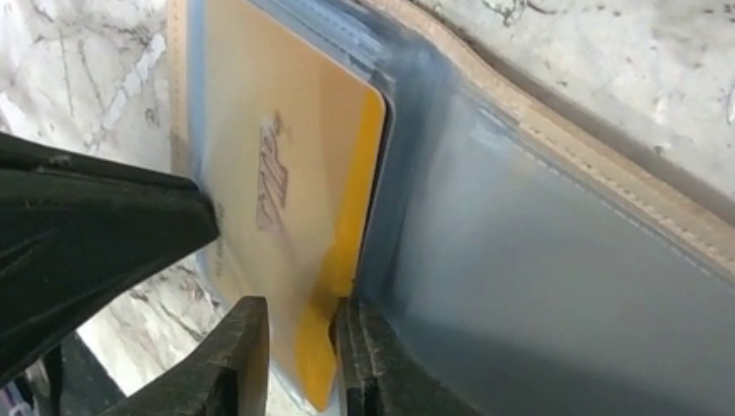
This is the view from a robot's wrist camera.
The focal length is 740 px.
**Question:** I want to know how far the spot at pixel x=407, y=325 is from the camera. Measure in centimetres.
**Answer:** 14.6 centimetres.

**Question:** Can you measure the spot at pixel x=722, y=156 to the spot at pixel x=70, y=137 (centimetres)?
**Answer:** 24.4 centimetres.

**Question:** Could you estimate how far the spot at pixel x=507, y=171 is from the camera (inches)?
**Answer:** 4.7 inches.

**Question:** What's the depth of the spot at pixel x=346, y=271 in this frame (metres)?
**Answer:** 0.149 metres.

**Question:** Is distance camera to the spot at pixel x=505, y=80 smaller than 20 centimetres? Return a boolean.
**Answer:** True

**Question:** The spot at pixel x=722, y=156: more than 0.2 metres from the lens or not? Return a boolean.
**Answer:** False

